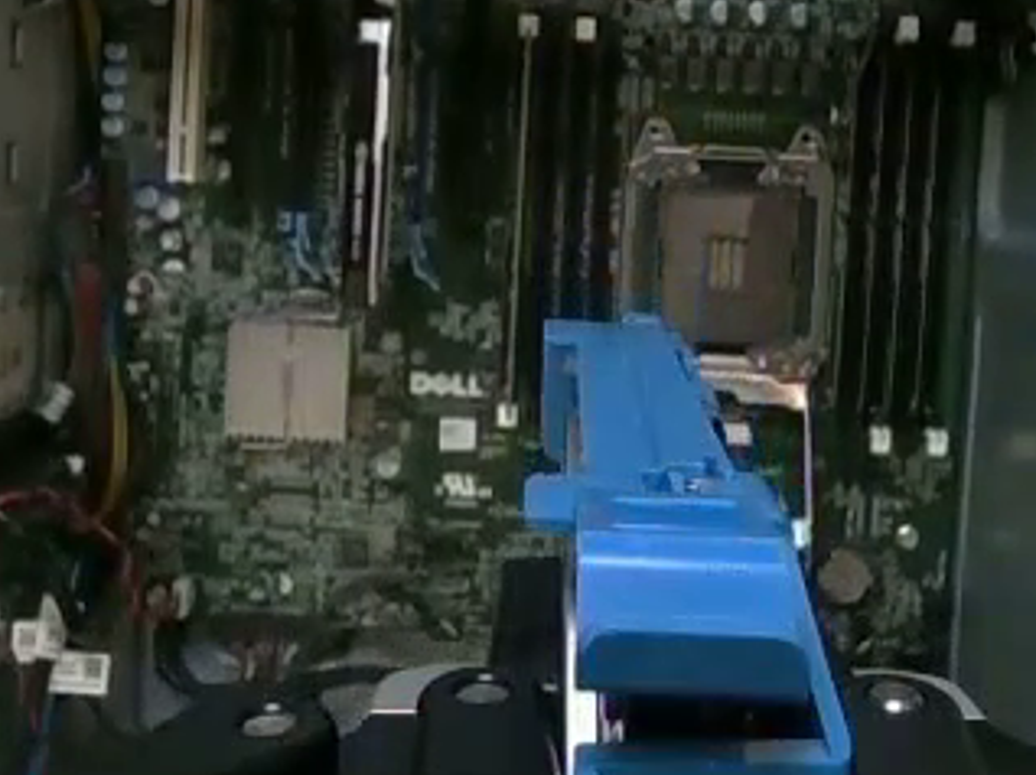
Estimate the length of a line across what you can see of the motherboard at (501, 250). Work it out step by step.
True size ≈ 30.7 cm
Edge pixels: (125, 250), (962, 250)
Apparent size = 962 - 125 = 837 px
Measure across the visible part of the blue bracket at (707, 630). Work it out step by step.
True size ≈ 2.0 cm
Edge pixels: (575, 652), (813, 614)
Apparent size = sqrt((813 - 575)^2 + (652 - 614)^2) = 241 px
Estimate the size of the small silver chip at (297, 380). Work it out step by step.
True size ≈ 4.5 cm
Edge pixels: (226, 380), (350, 380)
Apparent size = 350 - 226 = 124 px
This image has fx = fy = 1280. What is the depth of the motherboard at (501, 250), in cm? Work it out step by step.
Distance from the camera = focal length * true size / apparent size = 1280 * 30.7 / 837 = 46.9 cm
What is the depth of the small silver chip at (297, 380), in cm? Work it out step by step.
Distance from the camera = focal length * true size / apparent size = 1280 * 4.5 / 124 = 46.5 cm
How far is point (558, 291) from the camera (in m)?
0.466
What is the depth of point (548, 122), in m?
0.464
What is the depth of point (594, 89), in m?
0.464
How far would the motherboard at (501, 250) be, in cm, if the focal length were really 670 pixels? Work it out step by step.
Distance from the camera = focal length * true size / apparent size = 670 * 30.7 / 837 = 24.6 cm
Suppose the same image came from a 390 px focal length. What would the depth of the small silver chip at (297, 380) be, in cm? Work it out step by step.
Distance from the camera = focal length * true size / apparent size = 390 * 4.5 / 124 = 14.2 cm
